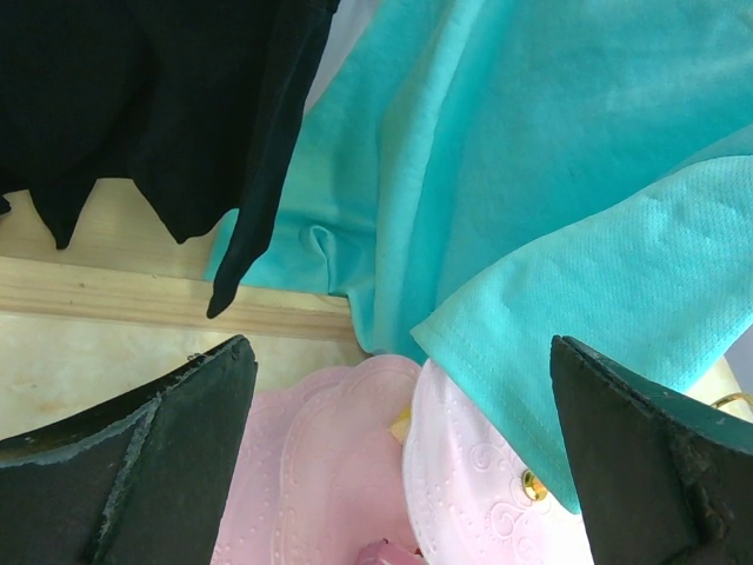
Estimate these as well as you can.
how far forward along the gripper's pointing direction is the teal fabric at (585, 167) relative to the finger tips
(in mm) 120 mm along the approach axis.
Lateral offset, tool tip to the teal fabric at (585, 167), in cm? I'd say 8.9 cm right.
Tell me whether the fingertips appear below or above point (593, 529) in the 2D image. In the 2D image, the fingertips are above point (593, 529).
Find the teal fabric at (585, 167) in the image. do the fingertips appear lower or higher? In the image, the fingertips appear lower than the teal fabric at (585, 167).
